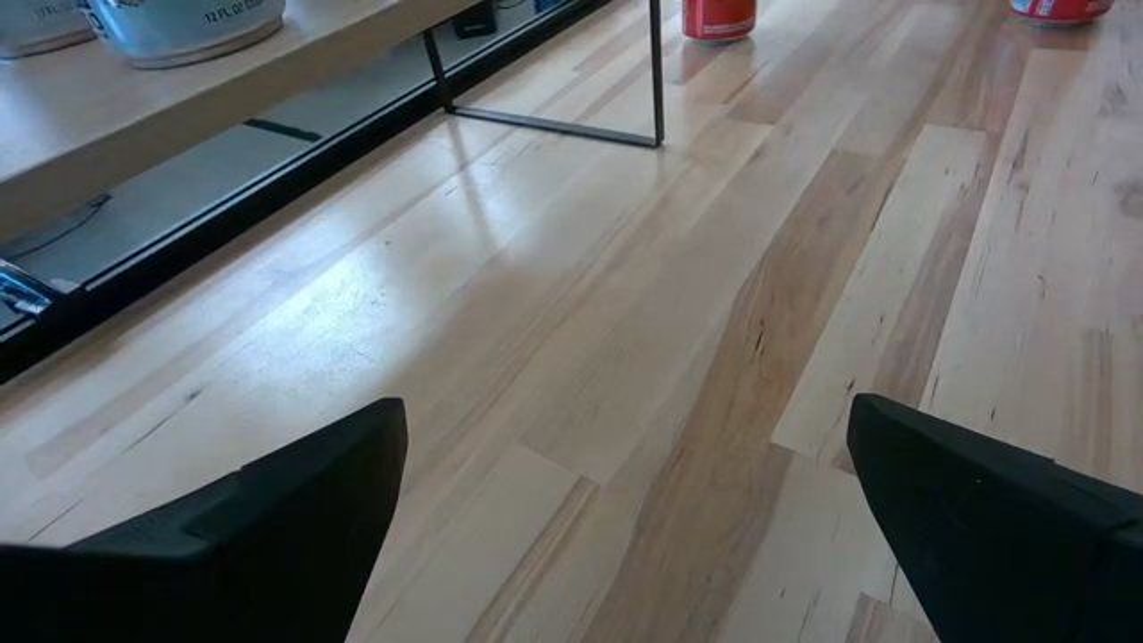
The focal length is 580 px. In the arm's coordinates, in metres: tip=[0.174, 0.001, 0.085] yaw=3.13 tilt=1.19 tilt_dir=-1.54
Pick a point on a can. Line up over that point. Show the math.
Can: pixel (165, 34)
Spot straight below the gripper: (647, 634)
Offset right in the picture ≈ -0.127 m
Offset up in the picture ≈ 0.117 m
Picture right, in the arm's axes = (cos(yaw), sin(yaw)) = (cos(3.13), sin(3.13)) = (-1.000, 0.012)
Picture up, in the arm's axes = (-sin(yaw), cos(yaw)) = (-0.012, -1.000)
Move = offset right × picture right + offset up × picture up = -0.127 × (-1.000, 0.012) + 0.117 × (-0.012, -1.000) = (0.126, -0.119) m
Target = tip + move = (0.174, 0.001) + (0.126, -0.119) = (0.300, -0.118) m
Length of the move = √(0.126² + (-0.119)²) = 0.173 m
Lined up before moving (within 0.02 m)? 0.173 ≥ 0.02, so no
